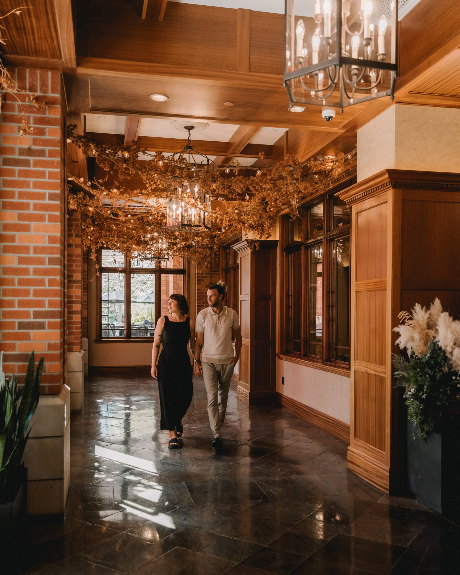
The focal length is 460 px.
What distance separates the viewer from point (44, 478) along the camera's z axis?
2.94m

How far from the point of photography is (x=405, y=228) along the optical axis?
11.8 feet

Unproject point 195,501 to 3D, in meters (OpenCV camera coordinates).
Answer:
(-0.25, 1.54, 3.30)

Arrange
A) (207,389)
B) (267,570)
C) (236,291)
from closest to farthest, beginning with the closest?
(267,570) < (207,389) < (236,291)

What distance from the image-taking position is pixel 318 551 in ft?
8.66

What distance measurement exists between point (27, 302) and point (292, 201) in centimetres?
357

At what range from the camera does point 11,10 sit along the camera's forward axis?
2594 mm

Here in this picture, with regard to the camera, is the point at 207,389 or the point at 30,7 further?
the point at 207,389

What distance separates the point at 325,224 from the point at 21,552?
4518 millimetres

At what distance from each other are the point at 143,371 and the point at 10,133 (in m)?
8.65

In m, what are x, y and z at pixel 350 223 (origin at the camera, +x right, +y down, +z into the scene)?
(1.33, -0.71, 5.07)

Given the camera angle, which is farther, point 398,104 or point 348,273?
point 348,273

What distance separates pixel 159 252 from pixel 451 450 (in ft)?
19.7

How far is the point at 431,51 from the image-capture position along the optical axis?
3025 mm

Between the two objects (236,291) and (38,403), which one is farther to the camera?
(236,291)

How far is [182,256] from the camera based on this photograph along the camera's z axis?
8859mm

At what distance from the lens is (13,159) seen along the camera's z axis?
9.76 feet

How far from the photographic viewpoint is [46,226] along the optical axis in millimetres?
3016

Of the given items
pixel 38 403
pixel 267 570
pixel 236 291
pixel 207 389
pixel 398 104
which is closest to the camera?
pixel 267 570

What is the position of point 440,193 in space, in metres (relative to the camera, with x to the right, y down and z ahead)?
(1.68, -0.75, 3.67)

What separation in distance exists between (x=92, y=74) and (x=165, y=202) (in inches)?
139

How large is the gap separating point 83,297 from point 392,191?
27.4 feet

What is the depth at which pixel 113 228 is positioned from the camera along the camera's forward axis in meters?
6.74
